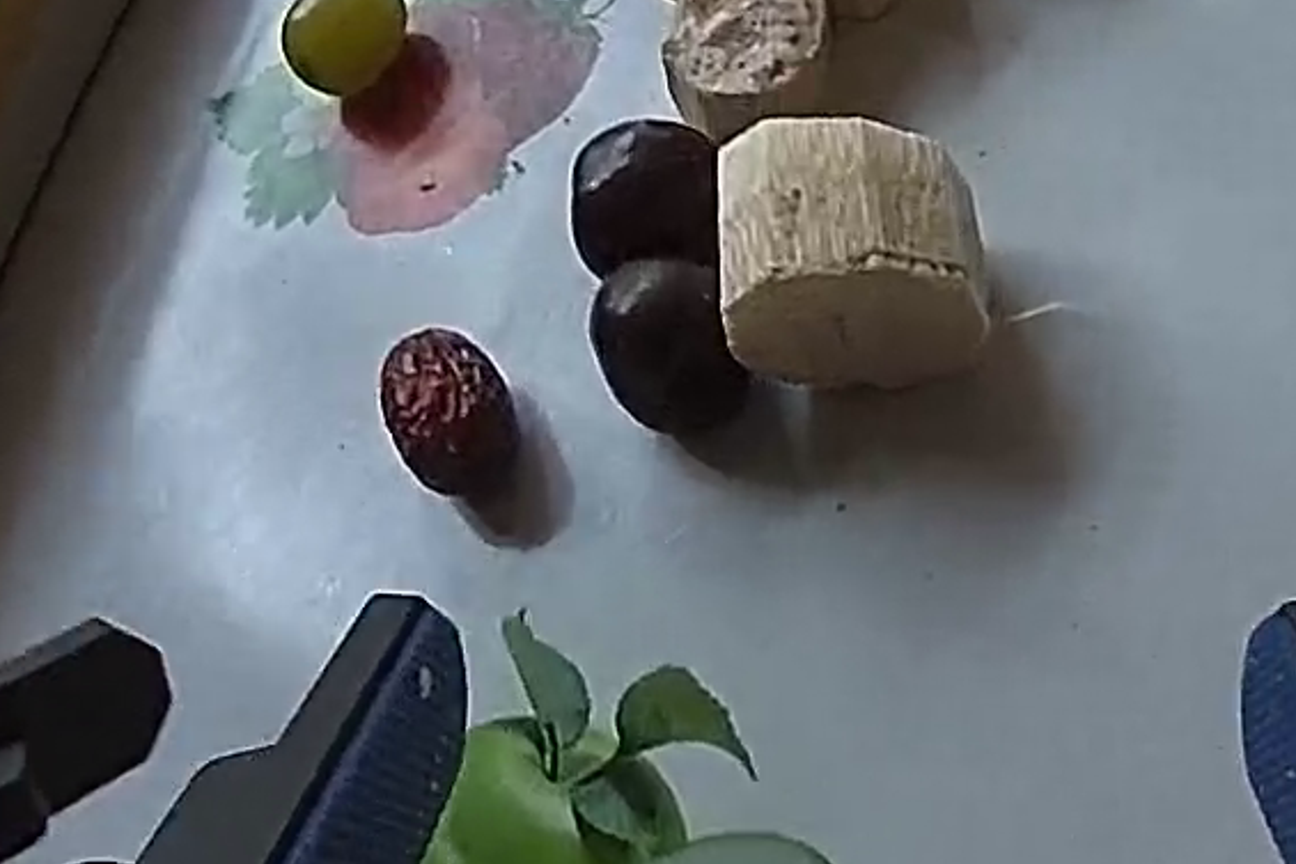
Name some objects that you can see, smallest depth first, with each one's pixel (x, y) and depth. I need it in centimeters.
1. beige cylindrical chunk: [849, 248], 18.7 cm
2. brown round nut: [448, 409], 21.3 cm

